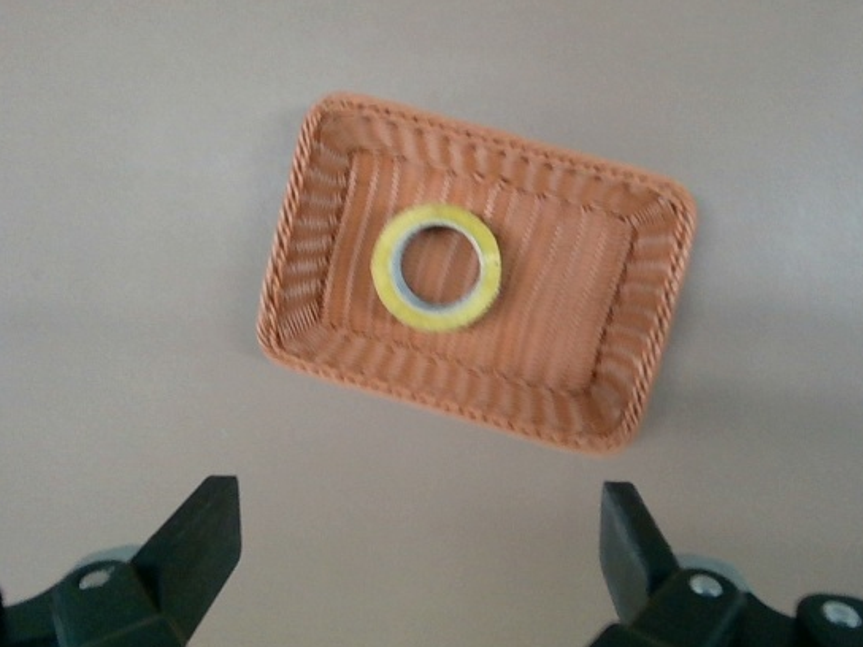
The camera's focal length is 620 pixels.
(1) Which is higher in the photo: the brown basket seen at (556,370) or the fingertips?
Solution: The brown basket seen at (556,370).
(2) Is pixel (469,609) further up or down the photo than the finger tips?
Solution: Down.
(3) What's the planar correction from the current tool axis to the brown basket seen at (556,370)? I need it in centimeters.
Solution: Right 10.1 centimeters / down 5.9 centimeters.
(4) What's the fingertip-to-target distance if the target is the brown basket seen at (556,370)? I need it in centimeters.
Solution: ~43.8 centimeters.
